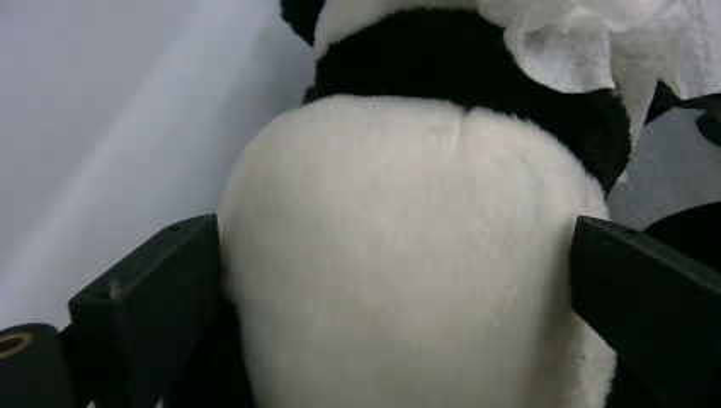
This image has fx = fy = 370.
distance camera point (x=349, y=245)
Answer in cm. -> 8.3
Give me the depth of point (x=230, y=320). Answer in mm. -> 92
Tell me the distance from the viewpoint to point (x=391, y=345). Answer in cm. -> 8.2
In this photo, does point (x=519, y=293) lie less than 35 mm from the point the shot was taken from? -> no
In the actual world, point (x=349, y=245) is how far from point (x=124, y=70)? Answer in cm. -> 18.6
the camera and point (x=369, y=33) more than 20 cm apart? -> no
